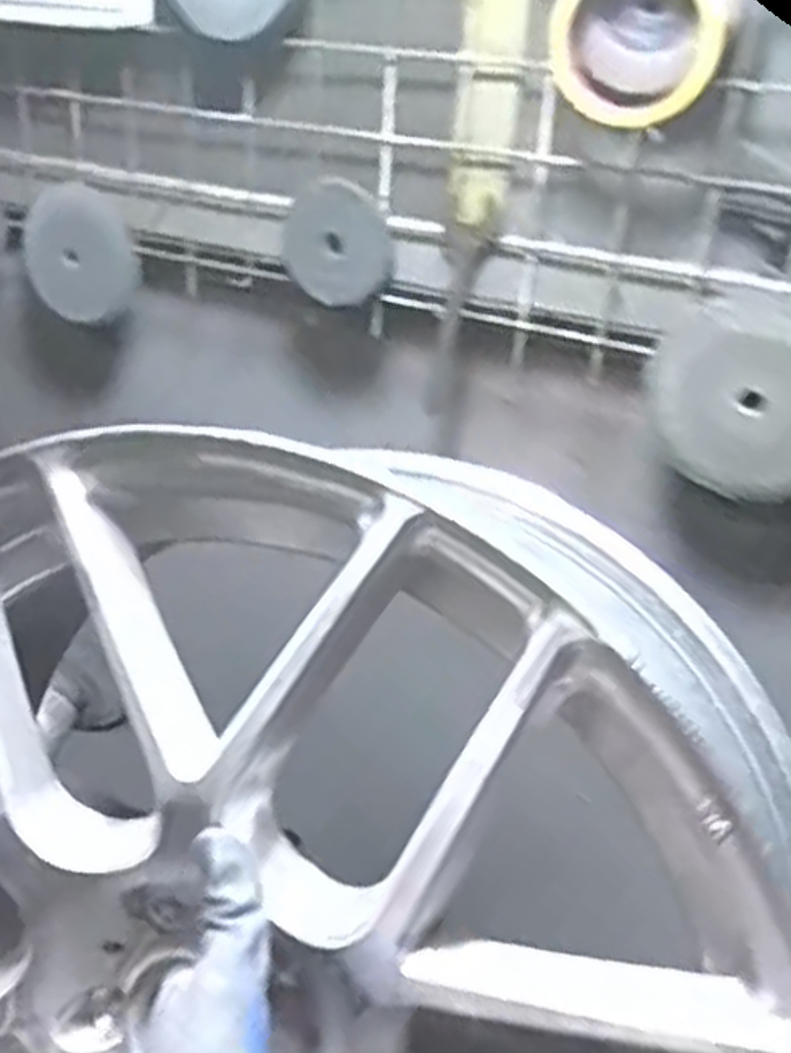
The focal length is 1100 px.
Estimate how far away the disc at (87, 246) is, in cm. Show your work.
Edge pixels: (80, 183), (80, 326)
Actual size ≈ 11.7 cm
Apparent size = 326 − 183 = 143 px
Depth = focal length × actual size / apparent size = 1100 × 11.7 / 143 = 90.0 cm
